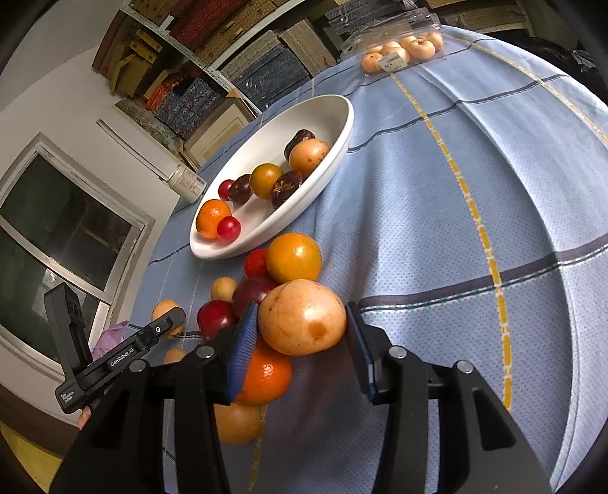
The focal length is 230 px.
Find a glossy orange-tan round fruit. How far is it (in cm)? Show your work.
Location: (292, 256)
Edge pixels: (266, 259), (321, 254)
Span in the image = sqrt((321 - 266)^2 + (259 - 254)^2) = 55 px
True span ≈ 3.6 cm
Distance = focal length * true span / span in the image = 230 * 3.6 / 55 = 15.1 cm
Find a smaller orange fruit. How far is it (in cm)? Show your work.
Location: (265, 175)
Edge pixels: (255, 194), (272, 163)
Span in the image = sqrt((272 - 255)^2 + (194 - 163)^2) = 35 px
True span ≈ 3.5 cm
Distance = focal length * true span / span in the image = 230 * 3.5 / 35 = 23.0 cm
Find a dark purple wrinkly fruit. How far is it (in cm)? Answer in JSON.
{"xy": [303, 134], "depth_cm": 22.6}
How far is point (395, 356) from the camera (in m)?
0.073
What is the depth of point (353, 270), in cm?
14.7
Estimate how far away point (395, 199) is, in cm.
15.1
